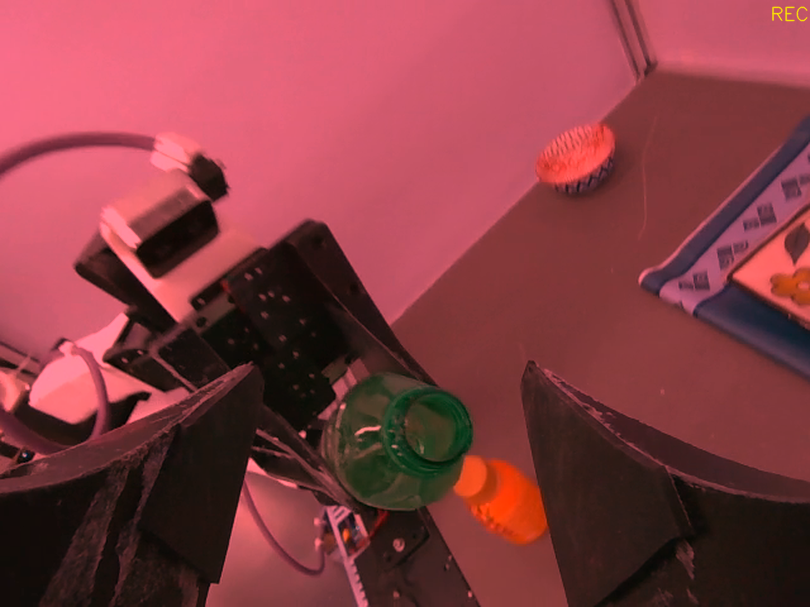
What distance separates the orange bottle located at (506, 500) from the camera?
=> roughly 45.5 cm
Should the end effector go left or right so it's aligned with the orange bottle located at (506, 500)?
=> right
